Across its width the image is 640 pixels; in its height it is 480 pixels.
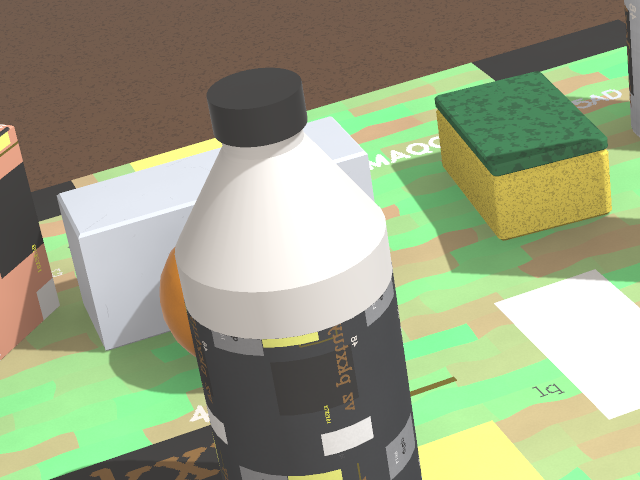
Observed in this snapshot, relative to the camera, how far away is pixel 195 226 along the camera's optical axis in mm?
533

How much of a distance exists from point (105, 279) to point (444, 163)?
7.81 inches

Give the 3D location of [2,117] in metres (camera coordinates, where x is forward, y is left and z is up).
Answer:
(2.821, 0.535, 0.206)

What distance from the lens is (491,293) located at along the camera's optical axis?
0.727m

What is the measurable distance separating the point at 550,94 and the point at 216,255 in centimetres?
31.9

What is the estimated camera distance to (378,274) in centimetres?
53.4

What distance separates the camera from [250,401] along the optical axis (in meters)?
0.541

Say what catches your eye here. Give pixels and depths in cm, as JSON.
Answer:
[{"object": "bottle", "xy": [292, 300], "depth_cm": 51.8}]

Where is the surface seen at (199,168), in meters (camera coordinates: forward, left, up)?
(0.740, 0.053, 0.032)

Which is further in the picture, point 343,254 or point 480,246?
point 480,246

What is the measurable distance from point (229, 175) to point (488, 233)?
272mm

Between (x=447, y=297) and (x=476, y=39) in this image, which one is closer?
(x=447, y=297)

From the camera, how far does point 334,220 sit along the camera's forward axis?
20.58 inches

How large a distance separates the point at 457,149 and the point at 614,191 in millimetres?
76

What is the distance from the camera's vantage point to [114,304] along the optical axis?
720 millimetres

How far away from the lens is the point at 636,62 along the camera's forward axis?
80.5cm

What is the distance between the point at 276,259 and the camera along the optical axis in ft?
1.694

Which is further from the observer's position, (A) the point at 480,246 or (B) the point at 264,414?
(A) the point at 480,246
